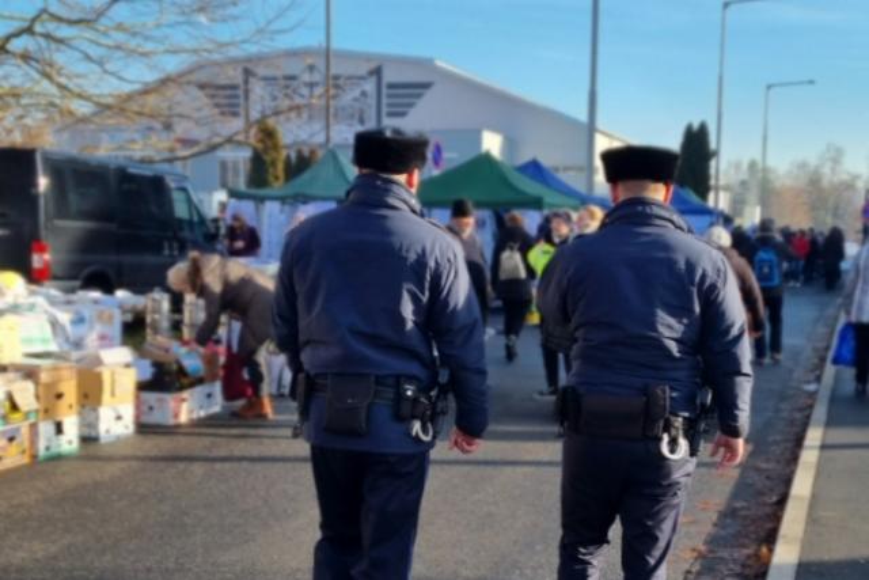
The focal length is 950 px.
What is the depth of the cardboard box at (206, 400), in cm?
844.5
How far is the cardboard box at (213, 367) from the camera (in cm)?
846.9
